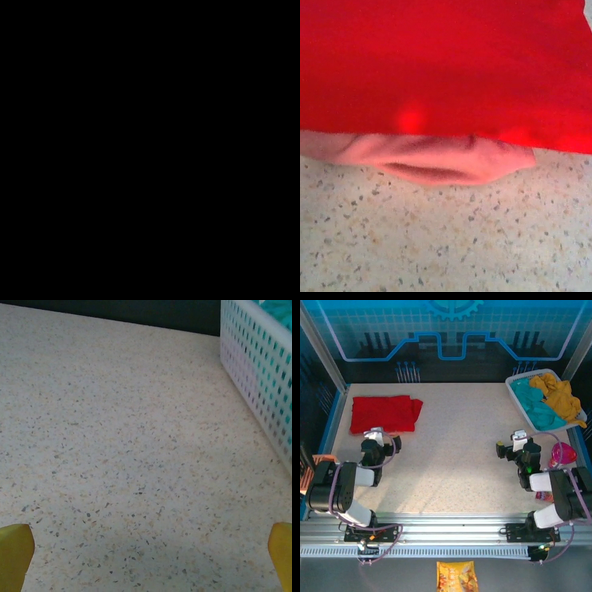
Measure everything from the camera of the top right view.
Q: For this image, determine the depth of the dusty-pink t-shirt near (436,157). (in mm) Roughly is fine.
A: 159
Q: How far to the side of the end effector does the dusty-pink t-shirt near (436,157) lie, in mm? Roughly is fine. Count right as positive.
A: -2
